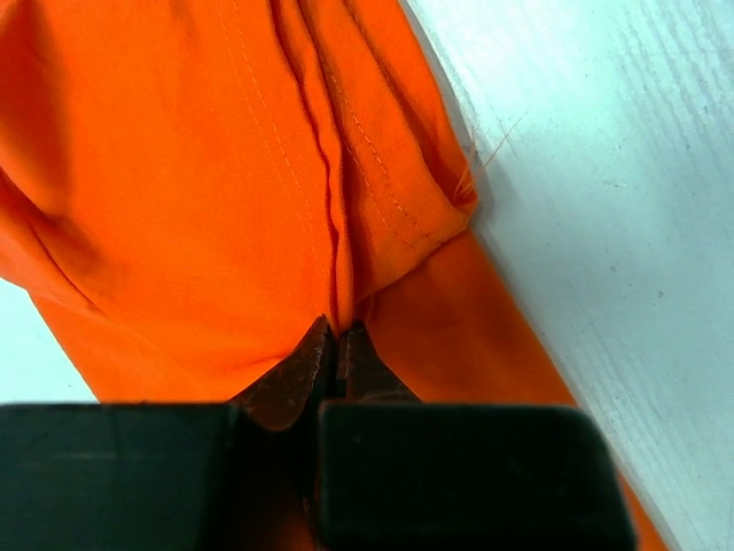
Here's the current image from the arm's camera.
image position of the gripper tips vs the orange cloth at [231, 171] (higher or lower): Lower.
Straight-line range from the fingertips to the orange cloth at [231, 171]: 64 mm.
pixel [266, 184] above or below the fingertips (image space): Above.
